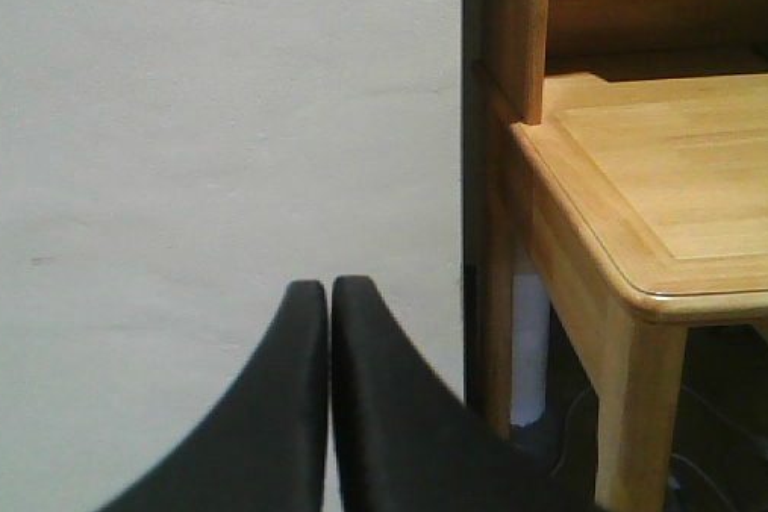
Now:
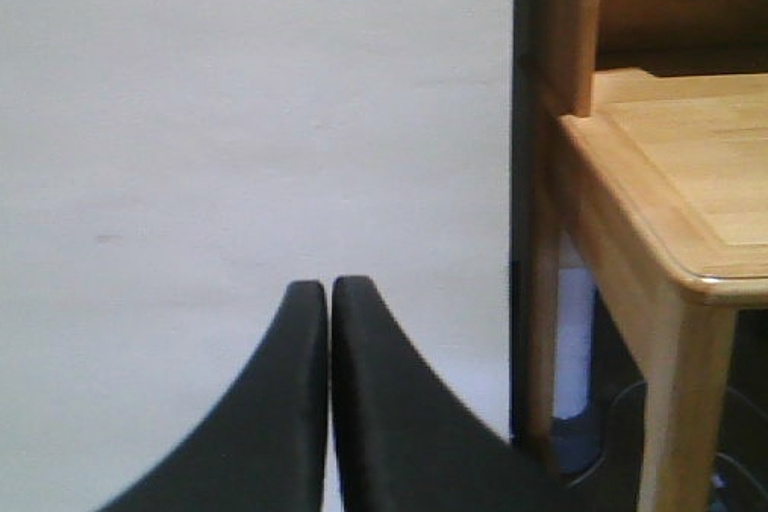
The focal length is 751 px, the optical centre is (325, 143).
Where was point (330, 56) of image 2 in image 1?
[275, 65]
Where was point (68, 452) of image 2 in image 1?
[9, 479]
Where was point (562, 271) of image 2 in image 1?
[517, 278]
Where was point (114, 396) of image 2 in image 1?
[56, 420]
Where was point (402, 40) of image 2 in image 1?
[348, 47]
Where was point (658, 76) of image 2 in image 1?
[608, 81]
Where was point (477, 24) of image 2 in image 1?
[425, 31]
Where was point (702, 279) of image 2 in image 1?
[651, 297]
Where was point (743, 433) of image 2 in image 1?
[698, 434]
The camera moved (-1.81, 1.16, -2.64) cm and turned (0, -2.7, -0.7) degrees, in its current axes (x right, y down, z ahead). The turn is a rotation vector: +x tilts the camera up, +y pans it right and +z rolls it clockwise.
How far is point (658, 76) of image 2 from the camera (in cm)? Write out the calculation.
Same point in image 1: (608, 81)
Lens distortion: small
Corrected for the turn = (608, 81) rotated by (0, 2.7, 0.7) degrees = (650, 84)
Parallax in x = 650 - 658 = -8 px, too small to triangulate
Depth by eye ≈ 87.5 cm
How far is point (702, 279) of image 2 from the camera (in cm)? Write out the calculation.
Same point in image 1: (651, 297)
Lens distortion: small
Corrected for the turn = (651, 297) rotated by (0, 2.7, 0.7) degrees = (692, 305)
Parallax in y = 305 - 279 = 26 px
Pixels from centre = 305 - 143 = 162 px
Depth = (focal length · move down - pixels from centre · move ahead) / parallax = (751 · 1.16 - 162 · (-2.64)) / 26 = (871.16 - (-427.68)) / 26 = 1298.84 / 26 = 50.0 cm
